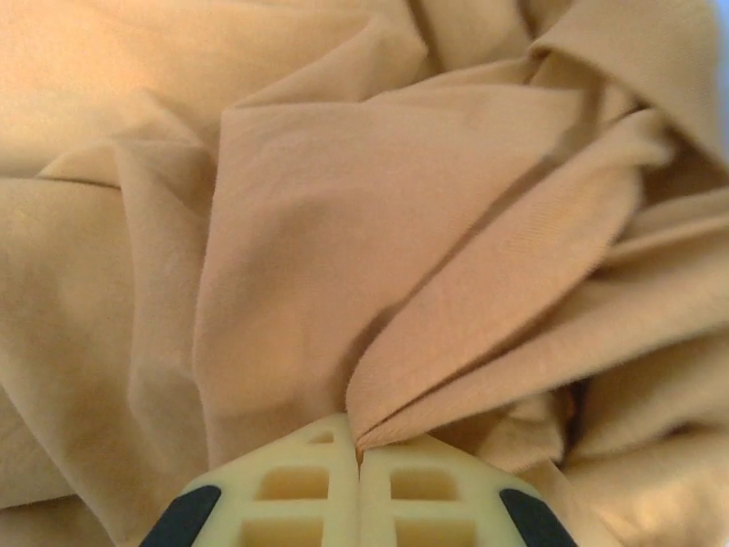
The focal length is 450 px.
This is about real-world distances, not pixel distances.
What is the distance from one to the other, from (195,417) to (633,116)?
11.7 centimetres

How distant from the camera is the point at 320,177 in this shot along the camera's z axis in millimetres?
96

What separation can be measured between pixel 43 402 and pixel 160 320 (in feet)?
0.157

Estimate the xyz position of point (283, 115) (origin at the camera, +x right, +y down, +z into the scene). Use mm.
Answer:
(-19, -41, 113)

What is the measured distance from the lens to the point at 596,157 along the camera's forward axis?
0.084 metres

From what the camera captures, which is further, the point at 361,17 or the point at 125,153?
the point at 361,17

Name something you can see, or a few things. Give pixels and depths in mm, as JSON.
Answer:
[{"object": "t-shirt", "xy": [490, 285], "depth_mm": 78}]

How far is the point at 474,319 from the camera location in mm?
77

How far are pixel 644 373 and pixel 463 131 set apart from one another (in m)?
0.061

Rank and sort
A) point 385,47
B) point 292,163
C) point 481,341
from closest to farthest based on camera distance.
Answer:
point 481,341 → point 292,163 → point 385,47

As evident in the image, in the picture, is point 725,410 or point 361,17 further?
point 361,17

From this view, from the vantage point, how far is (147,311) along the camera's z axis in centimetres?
11.0

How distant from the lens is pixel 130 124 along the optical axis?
0.165 m

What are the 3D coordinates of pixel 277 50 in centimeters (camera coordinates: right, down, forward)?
(-3.0, -8.4, 16.5)

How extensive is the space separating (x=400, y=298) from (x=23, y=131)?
156mm

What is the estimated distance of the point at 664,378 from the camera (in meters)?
0.082

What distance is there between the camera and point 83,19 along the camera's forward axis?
0.165 m

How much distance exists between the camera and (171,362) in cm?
10.4
